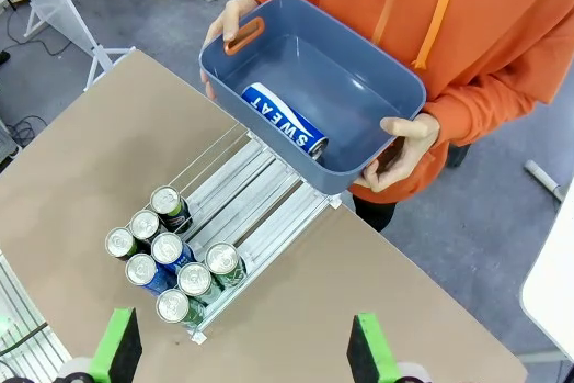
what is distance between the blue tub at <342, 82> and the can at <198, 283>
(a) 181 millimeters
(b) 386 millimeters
(b)
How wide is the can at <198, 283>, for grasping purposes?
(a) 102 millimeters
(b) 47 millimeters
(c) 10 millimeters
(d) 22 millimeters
(b)
